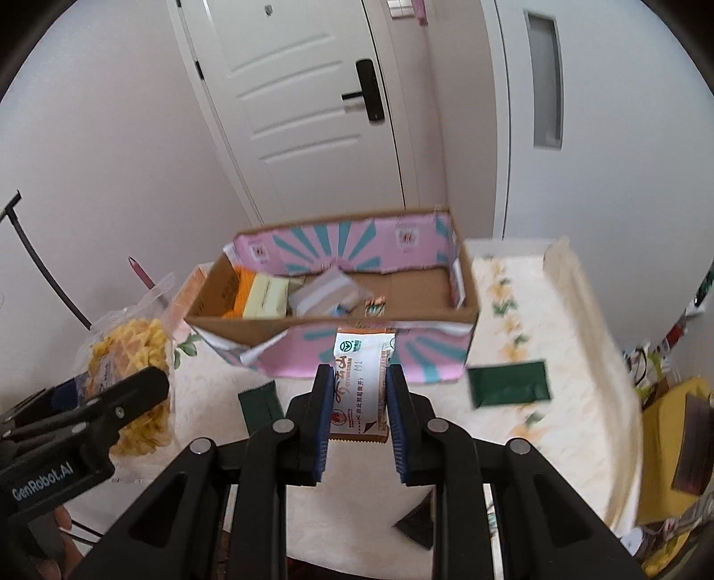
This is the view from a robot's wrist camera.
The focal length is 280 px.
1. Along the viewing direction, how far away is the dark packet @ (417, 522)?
6.9 inches
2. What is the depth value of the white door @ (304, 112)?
35.8 inches
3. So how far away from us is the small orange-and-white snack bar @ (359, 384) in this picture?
4.9 inches
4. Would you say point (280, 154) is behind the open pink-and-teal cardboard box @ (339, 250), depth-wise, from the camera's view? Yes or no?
yes
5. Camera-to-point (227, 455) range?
2.6 inches
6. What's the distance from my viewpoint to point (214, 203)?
42.6 inches
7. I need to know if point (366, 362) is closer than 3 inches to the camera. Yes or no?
no
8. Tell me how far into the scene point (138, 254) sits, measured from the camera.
28.2 inches
